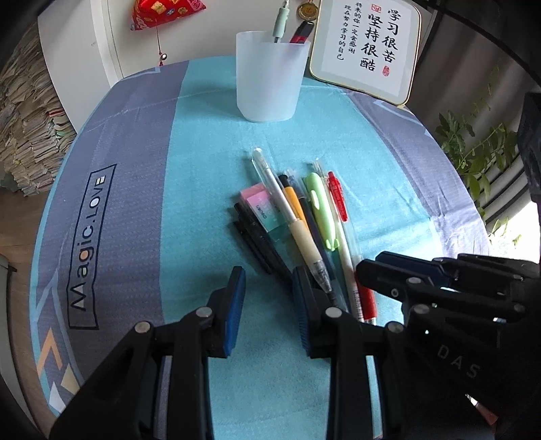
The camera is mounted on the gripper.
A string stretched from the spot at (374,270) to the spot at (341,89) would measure 11.7 inches.
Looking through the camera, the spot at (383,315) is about 5.0 inches away.
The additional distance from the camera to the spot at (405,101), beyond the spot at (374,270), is 6.5 inches.
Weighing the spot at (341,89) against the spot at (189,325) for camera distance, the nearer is the spot at (189,325).
